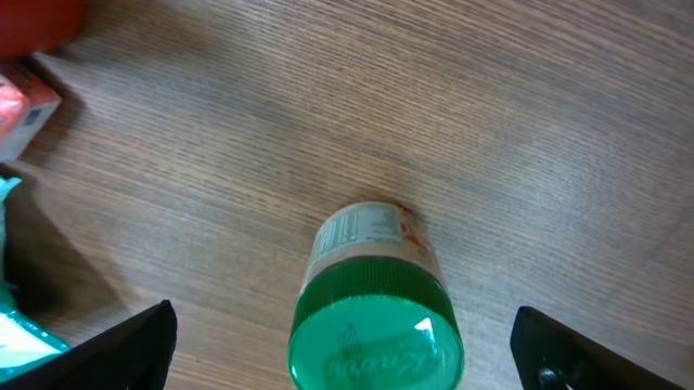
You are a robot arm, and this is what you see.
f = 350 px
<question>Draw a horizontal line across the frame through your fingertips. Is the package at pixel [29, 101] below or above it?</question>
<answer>above</answer>
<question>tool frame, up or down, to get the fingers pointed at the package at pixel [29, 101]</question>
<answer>up</answer>
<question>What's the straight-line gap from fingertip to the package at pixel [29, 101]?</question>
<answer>0.182 metres</answer>
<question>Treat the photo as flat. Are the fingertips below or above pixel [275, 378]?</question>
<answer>above</answer>
